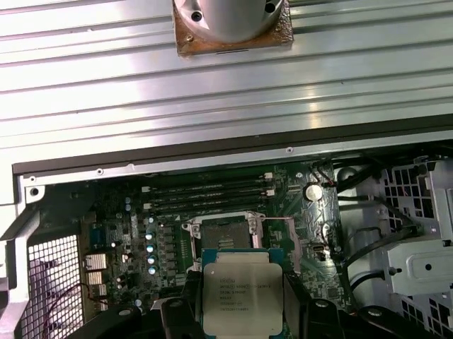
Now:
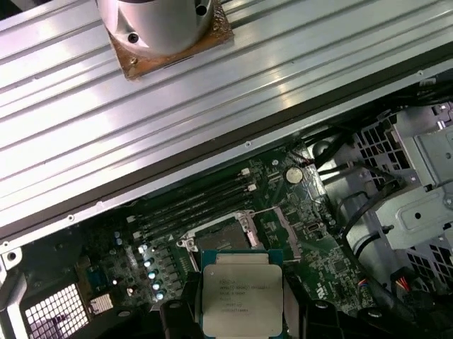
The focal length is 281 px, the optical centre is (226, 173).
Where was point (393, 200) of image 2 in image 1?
[408, 245]
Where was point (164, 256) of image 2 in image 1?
[167, 233]
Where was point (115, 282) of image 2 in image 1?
[113, 244]
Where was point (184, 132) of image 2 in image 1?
[218, 121]
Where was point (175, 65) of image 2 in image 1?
[228, 53]
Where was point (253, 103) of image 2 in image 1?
[293, 112]
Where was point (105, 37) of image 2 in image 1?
[169, 8]
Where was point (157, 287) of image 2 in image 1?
[152, 261]
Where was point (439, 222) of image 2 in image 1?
[448, 280]
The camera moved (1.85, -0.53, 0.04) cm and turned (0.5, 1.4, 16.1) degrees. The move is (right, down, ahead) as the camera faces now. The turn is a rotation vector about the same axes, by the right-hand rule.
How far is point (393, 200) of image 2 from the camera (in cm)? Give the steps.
Match in image 1: (408, 245)
Lens distortion: small
Corrected for the turn = (408, 245) rotated by (-0.5, -1.4, -16.1) degrees = (412, 195)
Parallax in x = 412 - 393 = 19 px
Pixels from centre = 412 - 226 = 186 px
Depth = (focal length * move right - pixels from centre * move ahead) / parallax = (281 * 1.85 - 186 * 0.04) / 19 = (519.85 - 7.44) / 19 = 512.41 / 19 = 27.0 cm
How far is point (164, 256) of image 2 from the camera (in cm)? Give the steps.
Match in image 1: (167, 233)
Lens distortion: small
Corrected for the turn = (167, 233) rotated by (-0.5, -1.4, -16.1) degrees = (179, 251)
Parallax in x = 179 - 164 = 15 px
Pixels from centre = 179 - 226 = -47 px
Depth = (focal length * move right - pixels from centre * move ahead) / parallax = (281 * 1.85 - (-47) * 0.04) / 15 = (519.85 - (-1.88)) / 15 = 521.73 / 15 = 34.8 cm
